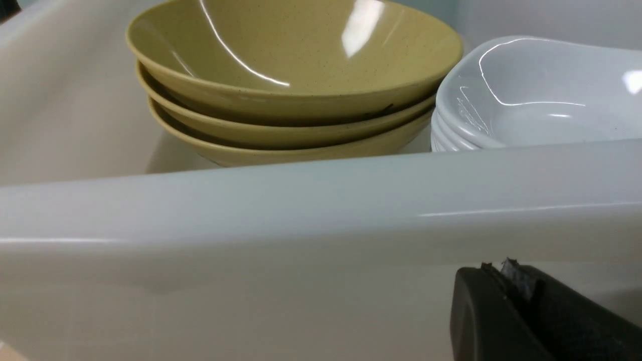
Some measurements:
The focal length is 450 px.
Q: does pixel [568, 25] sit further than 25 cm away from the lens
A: yes
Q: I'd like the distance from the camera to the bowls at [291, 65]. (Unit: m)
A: 0.390 m
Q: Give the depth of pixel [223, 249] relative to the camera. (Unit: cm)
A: 11.5 cm
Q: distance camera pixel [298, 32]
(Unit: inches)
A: 15.7 in
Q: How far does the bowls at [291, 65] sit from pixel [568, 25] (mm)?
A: 220 mm
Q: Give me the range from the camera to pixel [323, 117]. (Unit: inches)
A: 9.4 in
